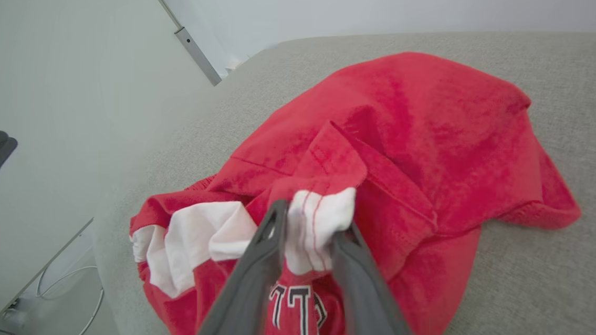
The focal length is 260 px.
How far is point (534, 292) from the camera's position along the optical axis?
10.6 cm

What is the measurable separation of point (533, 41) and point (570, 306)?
0.221 meters

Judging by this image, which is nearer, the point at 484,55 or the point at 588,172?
the point at 588,172

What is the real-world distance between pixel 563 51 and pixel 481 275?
7.66 inches

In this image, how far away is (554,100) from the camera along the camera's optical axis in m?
0.162

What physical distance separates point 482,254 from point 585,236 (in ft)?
0.149

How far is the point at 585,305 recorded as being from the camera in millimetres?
93

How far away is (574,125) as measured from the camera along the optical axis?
5.65 inches

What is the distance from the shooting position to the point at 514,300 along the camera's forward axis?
109mm

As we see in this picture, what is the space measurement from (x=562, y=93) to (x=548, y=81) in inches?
0.68

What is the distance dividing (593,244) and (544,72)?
5.46 inches

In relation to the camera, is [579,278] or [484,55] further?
[484,55]

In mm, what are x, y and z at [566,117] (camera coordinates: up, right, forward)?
(32, 167, 150)

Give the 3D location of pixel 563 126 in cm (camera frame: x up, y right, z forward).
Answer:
(2.6, 16.2, 14.7)

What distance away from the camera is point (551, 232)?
0.117 m

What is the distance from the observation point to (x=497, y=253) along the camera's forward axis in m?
0.124

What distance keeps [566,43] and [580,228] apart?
0.170 m

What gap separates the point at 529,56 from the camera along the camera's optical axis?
0.202 m

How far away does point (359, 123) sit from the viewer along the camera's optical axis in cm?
14.0

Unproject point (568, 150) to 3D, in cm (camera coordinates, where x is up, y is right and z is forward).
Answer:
(1.0, 15.4, 13.6)
